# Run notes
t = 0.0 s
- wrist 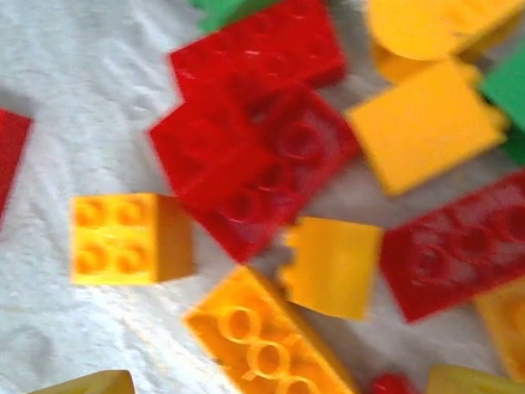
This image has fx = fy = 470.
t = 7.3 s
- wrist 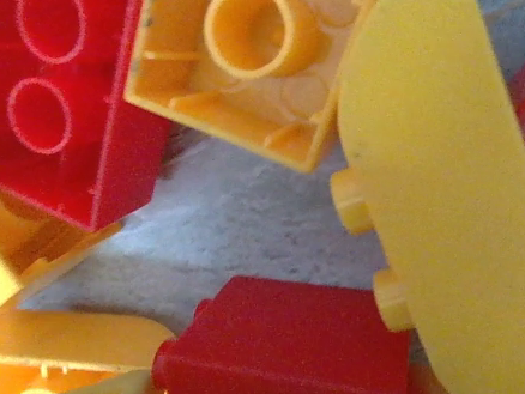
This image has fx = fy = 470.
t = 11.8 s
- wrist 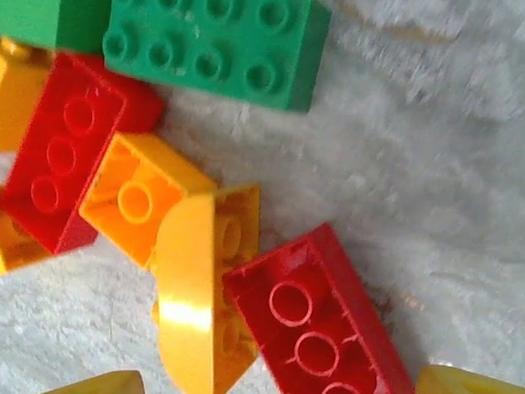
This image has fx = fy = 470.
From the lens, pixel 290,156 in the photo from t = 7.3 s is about 0.071 m away.
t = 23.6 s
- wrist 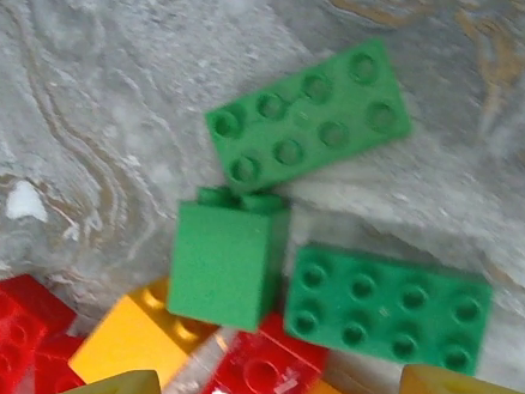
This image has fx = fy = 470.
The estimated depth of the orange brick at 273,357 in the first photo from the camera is 0.167 m.
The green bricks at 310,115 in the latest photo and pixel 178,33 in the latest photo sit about 0.069 m from each other.
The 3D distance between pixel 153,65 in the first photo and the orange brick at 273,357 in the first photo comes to 0.133 m.
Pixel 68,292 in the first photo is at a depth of 0.208 m.
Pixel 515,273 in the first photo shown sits 0.147 m from the camera.
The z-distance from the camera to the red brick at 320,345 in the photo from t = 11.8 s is 0.136 m.
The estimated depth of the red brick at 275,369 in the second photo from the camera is 0.071 m.
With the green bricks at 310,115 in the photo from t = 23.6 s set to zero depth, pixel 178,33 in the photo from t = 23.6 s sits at 0.032 m.
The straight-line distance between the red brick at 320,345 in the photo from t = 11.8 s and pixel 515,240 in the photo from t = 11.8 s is 0.062 m.
